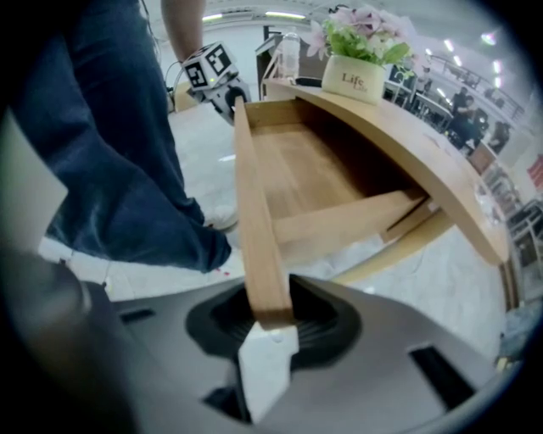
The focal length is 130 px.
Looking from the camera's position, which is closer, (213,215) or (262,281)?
(262,281)

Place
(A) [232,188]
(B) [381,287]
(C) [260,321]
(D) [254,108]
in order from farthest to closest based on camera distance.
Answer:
1. (A) [232,188]
2. (B) [381,287]
3. (D) [254,108]
4. (C) [260,321]

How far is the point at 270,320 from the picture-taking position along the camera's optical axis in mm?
83

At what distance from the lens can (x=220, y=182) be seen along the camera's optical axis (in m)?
0.706

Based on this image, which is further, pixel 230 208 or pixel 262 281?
pixel 230 208

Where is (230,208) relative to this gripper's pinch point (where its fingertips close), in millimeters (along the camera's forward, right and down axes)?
(449, -196, -74)

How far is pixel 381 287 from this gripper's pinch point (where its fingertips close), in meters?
0.603

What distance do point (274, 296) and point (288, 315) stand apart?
0.023 metres

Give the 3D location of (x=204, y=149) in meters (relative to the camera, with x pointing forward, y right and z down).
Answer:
(0.939, -0.609, -0.548)

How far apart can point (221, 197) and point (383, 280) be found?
34.83 inches

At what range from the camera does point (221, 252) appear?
13.72 inches

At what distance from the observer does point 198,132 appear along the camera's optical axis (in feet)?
3.852

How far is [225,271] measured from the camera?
1.349 feet

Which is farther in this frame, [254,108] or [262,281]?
[254,108]

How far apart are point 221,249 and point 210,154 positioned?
849 millimetres

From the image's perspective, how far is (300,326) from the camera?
0.086m

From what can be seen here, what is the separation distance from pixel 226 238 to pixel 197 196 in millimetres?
445

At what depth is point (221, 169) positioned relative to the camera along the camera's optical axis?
77.0 cm

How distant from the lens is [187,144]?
1.038m

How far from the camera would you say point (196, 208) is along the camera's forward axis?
1.338ft

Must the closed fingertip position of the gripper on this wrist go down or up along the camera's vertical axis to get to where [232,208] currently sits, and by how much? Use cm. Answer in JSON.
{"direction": "up", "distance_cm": 7.4}

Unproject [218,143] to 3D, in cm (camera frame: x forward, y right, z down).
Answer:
(97.2, -49.3, -60.9)

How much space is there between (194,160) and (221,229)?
716 millimetres

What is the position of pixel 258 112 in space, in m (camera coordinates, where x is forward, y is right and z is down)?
(0.287, -0.045, -0.272)

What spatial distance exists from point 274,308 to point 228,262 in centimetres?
38.5

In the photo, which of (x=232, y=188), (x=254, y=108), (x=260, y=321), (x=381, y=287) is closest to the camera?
(x=260, y=321)

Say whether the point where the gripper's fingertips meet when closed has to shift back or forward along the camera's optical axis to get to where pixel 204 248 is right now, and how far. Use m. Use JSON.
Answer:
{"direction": "forward", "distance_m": 0.190}
